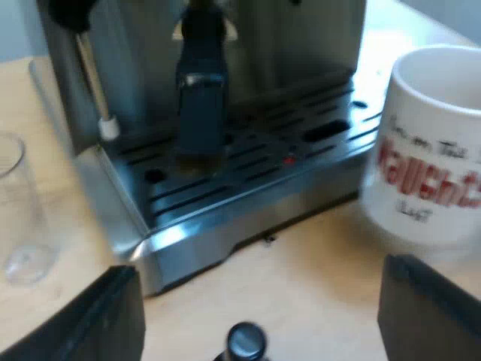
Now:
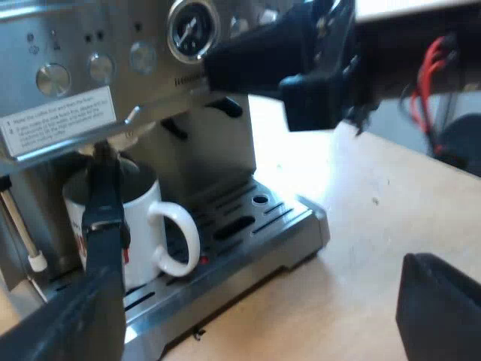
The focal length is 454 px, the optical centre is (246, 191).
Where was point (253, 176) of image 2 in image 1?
[353, 77]
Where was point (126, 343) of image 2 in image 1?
[195, 233]
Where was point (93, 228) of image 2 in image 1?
[190, 81]
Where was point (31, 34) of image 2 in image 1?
out of view
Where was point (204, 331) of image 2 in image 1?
[274, 238]
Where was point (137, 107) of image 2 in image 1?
out of view
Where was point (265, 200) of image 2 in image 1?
[365, 106]
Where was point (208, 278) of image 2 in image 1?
[291, 181]
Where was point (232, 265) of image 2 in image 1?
[320, 171]
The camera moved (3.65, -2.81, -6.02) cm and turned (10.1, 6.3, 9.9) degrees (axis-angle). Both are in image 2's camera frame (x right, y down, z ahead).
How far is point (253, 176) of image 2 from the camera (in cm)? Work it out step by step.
Match in image 1: (353, 77)
Lens distortion: small
Corrected for the turn = (353, 77) rotated by (-10.1, -6.3, -9.9) degrees = (286, 149)
Disparity in x = 286 − 253 = 33 px
Pixels from centre = 286 − 246 = 40 px
Depth = (focal length × move right − pixels from centre × move ahead) / disparity = (454 × 3.65 − 40 × (-6.02)) / 33 = (1657.1 − (-240.8)) / 33 = 1897.9 / 33 = 57.5 cm
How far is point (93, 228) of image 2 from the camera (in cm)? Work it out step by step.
Match in image 1: (190, 81)
Lens distortion: small
Corrected for the turn = (190, 81) rotated by (-10.1, -6.3, -9.9) degrees = (129, 177)
Disparity in y = 177 − 228 = -51 px
Pixels from centre = 177 − 191 = -14 px
Depth = (focal length × move down − pixels from centre × move ahead) / disparity = (454 × (-2.81) − (-14) × (-6.02)) / (-51) = (-1275.74 − 84.28) / (-51) = -1360.02 / (-51) = 26.7 cm
